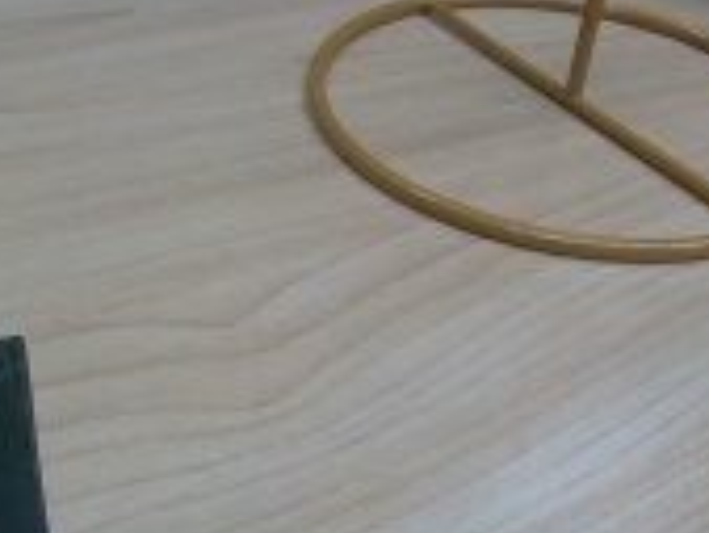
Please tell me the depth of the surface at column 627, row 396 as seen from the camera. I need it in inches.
Roughly 7.3 in from the viewpoint.
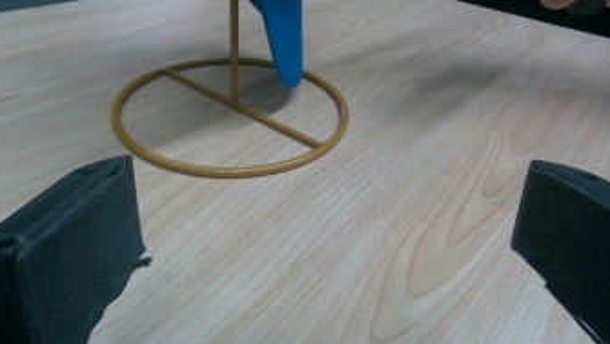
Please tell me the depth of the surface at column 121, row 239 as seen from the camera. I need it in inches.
Roughly 3.2 in from the viewpoint.
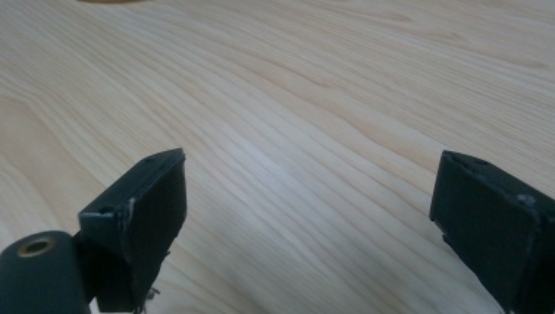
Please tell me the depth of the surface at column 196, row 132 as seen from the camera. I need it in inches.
Roughly 6.3 in from the viewpoint.
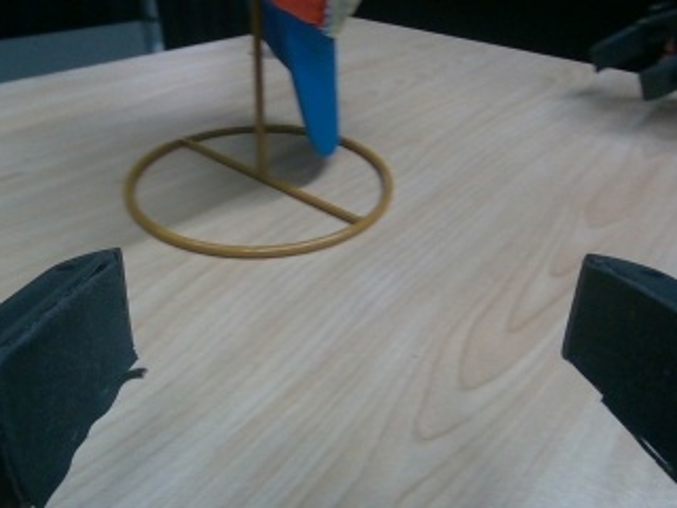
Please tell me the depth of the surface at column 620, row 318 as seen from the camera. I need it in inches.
Roughly 3.3 in from the viewpoint.
